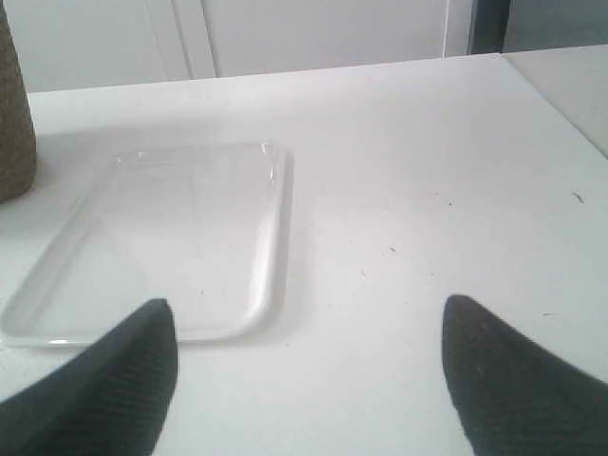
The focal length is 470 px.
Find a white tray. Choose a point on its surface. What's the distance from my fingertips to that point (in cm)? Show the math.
Where the fingertips would meet: pixel (300, 332), depth ≈ 12.0 cm
White tray: pixel (172, 238), depth ≈ 39.5 cm
Forward = object depth − fingertip depth = 39.5 − 12.0 = 27.5 cm
Right of the fingertips ≈ -10.9 cm
Down from the fingertips ≈ -0.6 cm
Straight-line distance = √(forward² + right² + down²) = √(27.5² + (-10.9)² + (-0.6)²) = 29.6 cm
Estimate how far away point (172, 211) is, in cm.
42.9
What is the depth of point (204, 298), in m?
0.34
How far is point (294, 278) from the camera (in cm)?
34.6
